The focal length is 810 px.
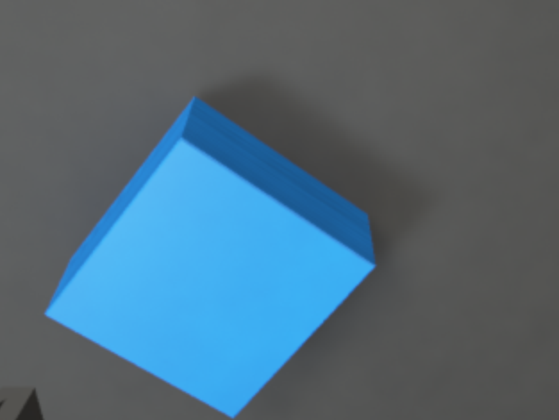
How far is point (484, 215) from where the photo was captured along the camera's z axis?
37.2cm

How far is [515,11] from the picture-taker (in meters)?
0.33

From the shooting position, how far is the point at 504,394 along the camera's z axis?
423mm

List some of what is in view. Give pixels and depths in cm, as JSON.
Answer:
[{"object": "box", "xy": [215, 261], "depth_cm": 33.3}]

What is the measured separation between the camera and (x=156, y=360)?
1.174 ft

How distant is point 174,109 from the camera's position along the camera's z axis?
35.1 cm

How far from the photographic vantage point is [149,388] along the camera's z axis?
425mm

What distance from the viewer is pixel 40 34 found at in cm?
33.6

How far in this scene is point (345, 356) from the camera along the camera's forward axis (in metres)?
0.41

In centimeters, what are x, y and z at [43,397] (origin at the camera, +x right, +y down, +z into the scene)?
(-11.9, 9.5, 42.8)
